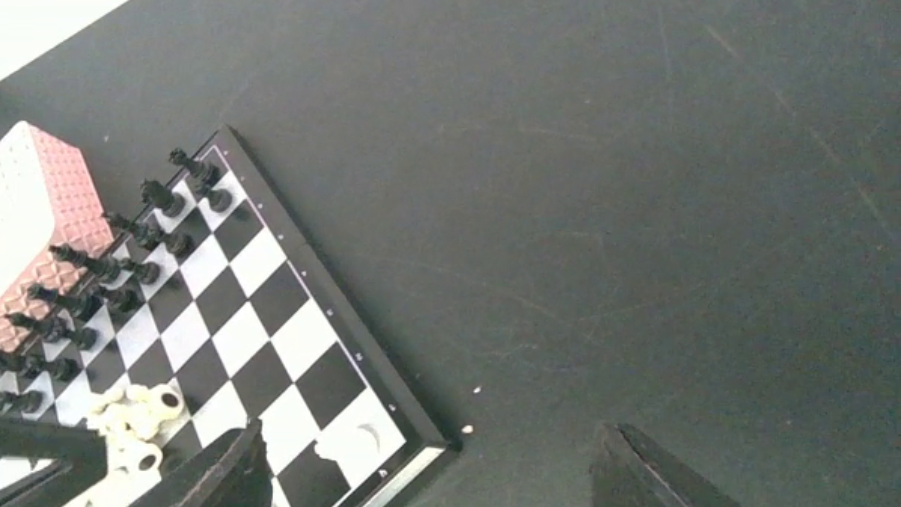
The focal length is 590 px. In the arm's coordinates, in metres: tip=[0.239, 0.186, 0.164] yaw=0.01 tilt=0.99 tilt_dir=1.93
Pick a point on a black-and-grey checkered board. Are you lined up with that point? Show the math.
Black-and-grey checkered board: pixel (246, 325)
Where the gripper would land, going straight down: (622, 505)
Offset right in the picture ≈ -0.185 m
Offset up in the picture ≈ 0.095 m
Picture right, in the arm's axes = (cos(yaw), sin(yaw)) = (cos(0.01), sin(0.01)) = (1.000, 0.010)
Picture up, in the arm's axes = (-sin(yaw), cos(yaw)) = (-0.010, 1.000)
Move = offset right * picture right + offset up * picture up = -0.185 * (1.000, 0.010) + 0.095 * (-0.010, 1.000) = (-0.186, 0.093) m
New position = tip + move = (0.239, 0.186) + (-0.186, 0.093) = (0.053, 0.279) m
Distance to move = sqrt((-0.186)^2 + 0.093^2) = 0.208 m
Lined up (within 0.02 m)? 0.208 >= 0.02, so no
